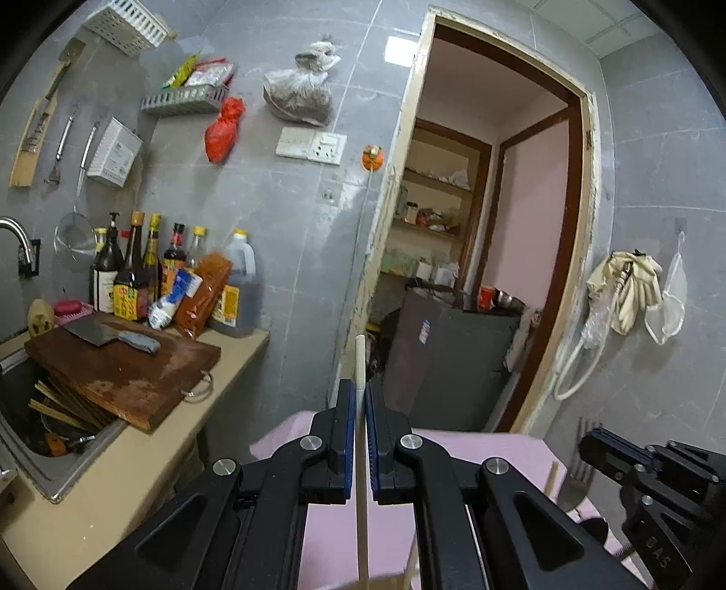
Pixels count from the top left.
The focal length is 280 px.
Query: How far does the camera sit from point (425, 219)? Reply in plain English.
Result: It's roughly 1.951 m from the lens.
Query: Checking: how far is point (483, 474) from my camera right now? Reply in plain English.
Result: I'd estimate 0.063 m.
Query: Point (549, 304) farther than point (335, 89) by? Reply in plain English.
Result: It's 0.300 m deeper.
